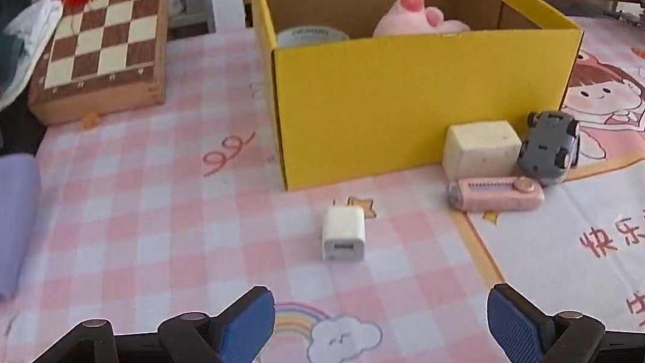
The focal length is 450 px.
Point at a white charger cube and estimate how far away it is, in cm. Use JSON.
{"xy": [480, 147], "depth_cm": 32.8}
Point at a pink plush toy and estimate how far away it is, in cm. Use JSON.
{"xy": [410, 16], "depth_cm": 41.0}
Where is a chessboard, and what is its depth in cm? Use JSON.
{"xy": [104, 60], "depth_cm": 37.0}
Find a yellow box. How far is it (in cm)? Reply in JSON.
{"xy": [363, 106], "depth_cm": 30.2}
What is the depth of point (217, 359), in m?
0.078
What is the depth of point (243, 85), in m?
0.442
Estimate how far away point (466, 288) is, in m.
0.283
